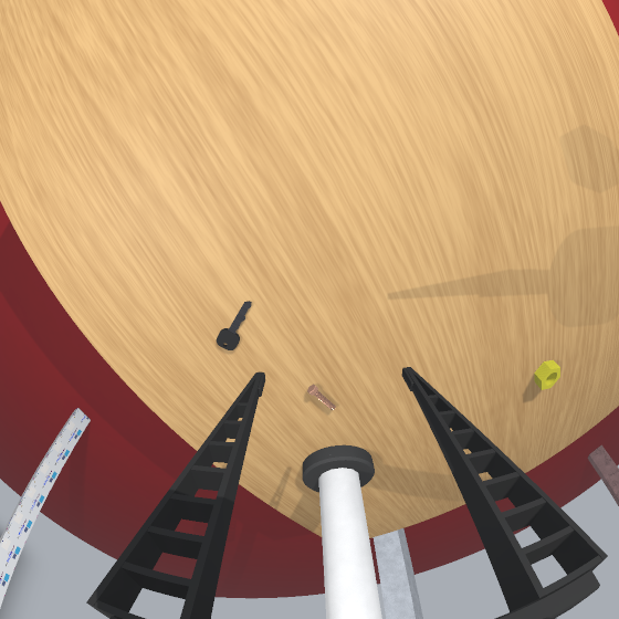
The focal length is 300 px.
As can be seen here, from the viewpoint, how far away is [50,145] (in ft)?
0.548

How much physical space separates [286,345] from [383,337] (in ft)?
0.279

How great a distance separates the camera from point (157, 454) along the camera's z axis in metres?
1.292

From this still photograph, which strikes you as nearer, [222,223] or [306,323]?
[222,223]

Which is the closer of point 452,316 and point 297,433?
point 452,316

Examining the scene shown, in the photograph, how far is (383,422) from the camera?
0.313 m

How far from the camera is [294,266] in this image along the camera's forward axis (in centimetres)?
23.0

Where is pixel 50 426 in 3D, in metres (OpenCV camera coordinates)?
(-1.548, 0.697, 1.241)

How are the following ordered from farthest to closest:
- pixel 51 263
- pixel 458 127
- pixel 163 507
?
pixel 51 263
pixel 458 127
pixel 163 507

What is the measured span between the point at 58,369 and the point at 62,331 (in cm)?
25.9

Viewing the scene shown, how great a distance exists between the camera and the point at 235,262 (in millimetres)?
227

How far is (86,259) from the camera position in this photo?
217 millimetres

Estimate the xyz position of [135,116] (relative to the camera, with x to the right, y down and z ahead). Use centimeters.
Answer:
(-13.1, -14.6, 16.9)

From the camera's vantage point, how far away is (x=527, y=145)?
183 millimetres

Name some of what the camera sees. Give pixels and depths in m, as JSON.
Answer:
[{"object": "bolt", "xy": [321, 397], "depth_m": 0.282}, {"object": "key", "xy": [231, 332], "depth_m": 0.251}, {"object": "nut", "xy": [545, 371], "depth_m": 0.280}]

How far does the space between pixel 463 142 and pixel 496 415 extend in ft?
1.063

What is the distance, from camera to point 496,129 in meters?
0.180

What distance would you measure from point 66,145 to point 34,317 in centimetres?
124.4
